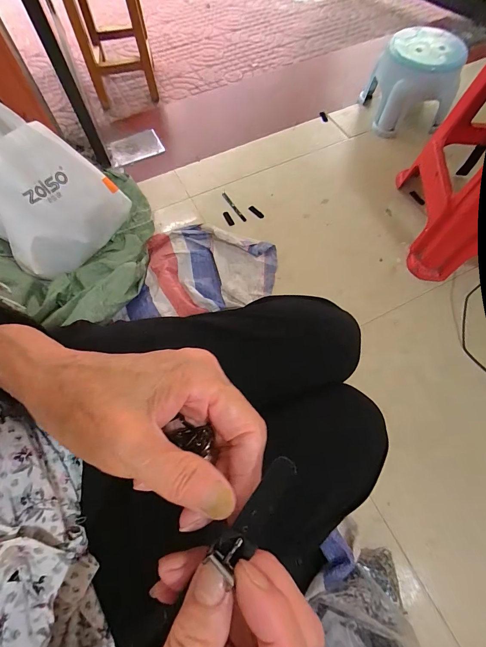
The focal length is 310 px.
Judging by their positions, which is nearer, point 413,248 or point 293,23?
point 413,248

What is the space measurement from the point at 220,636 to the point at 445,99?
1.420 metres

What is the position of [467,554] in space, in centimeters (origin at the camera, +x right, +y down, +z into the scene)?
(41.2, 42.4, 57.5)

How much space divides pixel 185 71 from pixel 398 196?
100.2 centimetres

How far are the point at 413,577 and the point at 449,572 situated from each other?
0.219 feet

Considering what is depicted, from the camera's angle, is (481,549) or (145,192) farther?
(145,192)

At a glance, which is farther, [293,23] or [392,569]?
[293,23]

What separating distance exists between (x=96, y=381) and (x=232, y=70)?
159.8cm

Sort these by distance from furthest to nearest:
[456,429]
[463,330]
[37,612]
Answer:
[463,330]
[456,429]
[37,612]

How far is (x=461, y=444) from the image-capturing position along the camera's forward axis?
63.1 cm

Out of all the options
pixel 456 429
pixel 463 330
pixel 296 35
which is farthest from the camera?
pixel 296 35

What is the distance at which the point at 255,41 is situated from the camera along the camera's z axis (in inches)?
55.26

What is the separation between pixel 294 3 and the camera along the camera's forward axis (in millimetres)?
1597

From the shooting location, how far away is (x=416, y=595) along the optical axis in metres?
0.554

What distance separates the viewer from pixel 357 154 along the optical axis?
105.2 centimetres

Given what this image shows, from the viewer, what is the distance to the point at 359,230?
35.40 inches

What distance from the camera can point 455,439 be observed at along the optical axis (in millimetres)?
635

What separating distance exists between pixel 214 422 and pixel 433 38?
1.348 m

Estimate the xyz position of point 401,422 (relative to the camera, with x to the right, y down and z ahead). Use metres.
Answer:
(0.333, 0.208, 0.659)

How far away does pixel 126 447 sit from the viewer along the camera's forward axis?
5.32 inches

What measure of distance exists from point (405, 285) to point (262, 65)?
46.52 inches

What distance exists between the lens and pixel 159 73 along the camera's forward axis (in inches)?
47.79

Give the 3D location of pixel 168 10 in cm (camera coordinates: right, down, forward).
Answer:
(-34.7, -145.9, 145.9)
